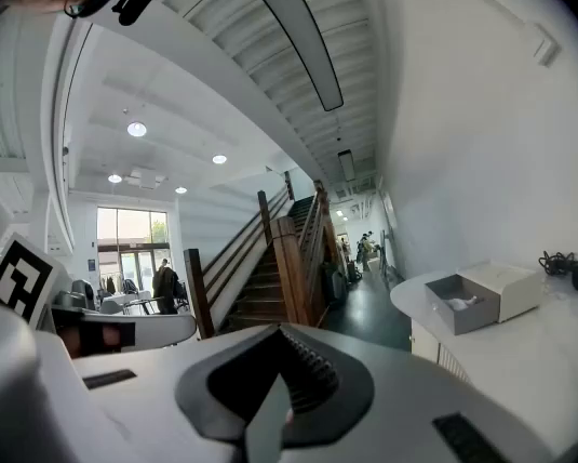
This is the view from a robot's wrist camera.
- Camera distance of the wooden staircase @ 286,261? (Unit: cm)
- 124 centimetres
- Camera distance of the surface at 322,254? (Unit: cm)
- 267 centimetres
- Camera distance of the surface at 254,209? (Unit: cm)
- 367 centimetres
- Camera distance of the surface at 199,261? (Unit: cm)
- 208 centimetres
